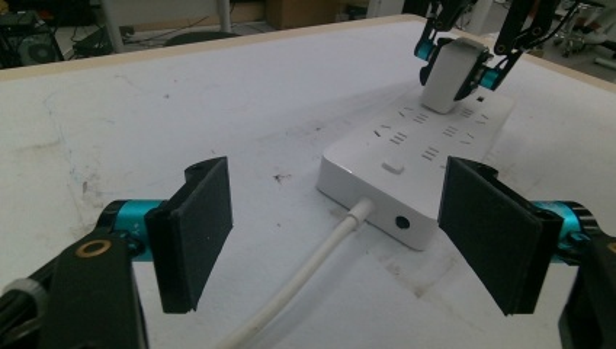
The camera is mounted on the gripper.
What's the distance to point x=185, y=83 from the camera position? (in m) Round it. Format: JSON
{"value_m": 0.33}
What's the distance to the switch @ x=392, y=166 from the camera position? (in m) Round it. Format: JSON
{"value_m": 0.20}
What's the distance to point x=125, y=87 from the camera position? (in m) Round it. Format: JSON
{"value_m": 0.31}
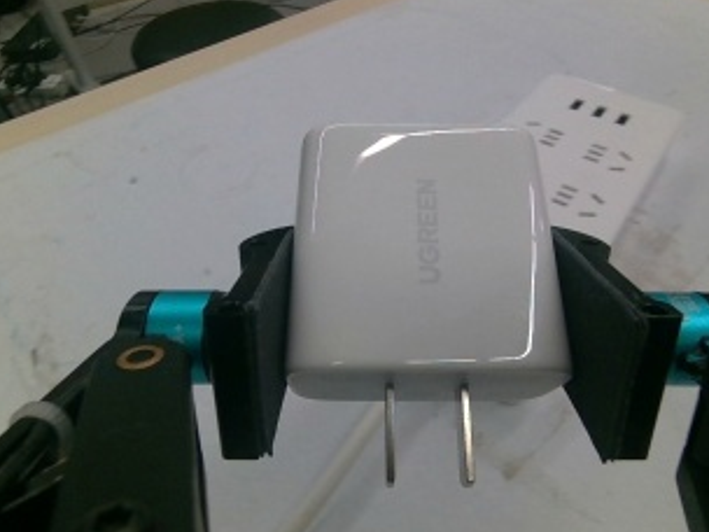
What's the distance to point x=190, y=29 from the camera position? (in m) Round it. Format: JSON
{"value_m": 1.11}
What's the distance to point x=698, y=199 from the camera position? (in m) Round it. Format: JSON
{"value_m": 0.29}
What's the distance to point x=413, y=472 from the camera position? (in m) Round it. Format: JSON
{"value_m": 0.19}
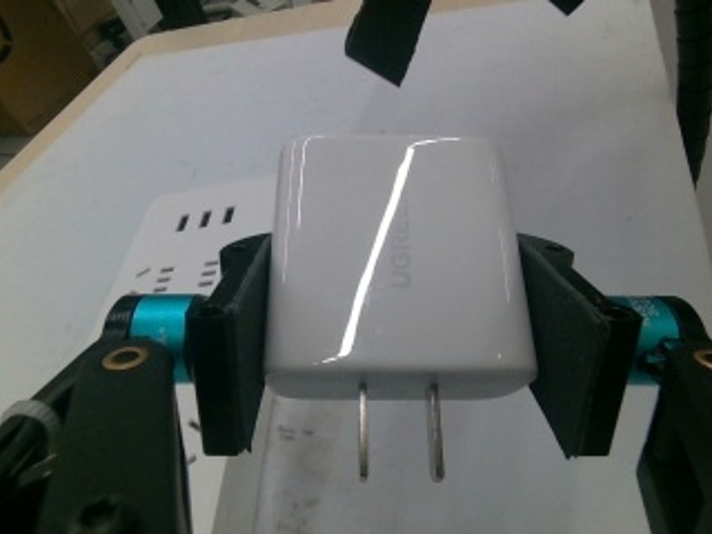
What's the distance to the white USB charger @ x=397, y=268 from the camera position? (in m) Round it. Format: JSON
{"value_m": 0.08}
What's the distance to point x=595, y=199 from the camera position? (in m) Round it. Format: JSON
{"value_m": 0.25}
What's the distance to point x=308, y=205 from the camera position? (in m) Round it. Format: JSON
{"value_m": 0.08}
